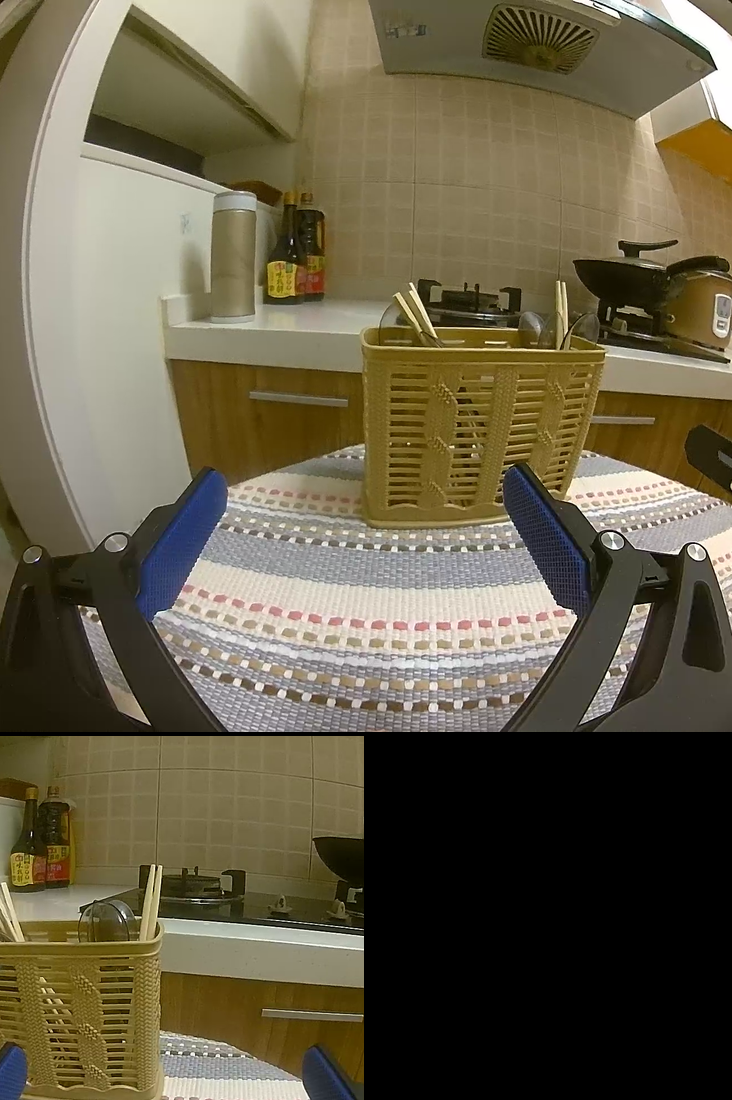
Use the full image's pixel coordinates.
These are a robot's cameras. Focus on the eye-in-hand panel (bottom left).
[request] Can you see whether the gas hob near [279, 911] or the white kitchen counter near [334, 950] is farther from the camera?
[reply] The gas hob
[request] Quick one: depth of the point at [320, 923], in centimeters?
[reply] Approx. 45.2 centimeters
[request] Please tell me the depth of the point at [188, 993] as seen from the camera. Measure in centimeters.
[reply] Approx. 41.3 centimeters
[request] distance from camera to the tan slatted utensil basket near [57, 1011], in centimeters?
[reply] Approx. 21.9 centimeters
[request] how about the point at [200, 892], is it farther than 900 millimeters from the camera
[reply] No
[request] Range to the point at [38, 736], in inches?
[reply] Approx. 36.1 inches
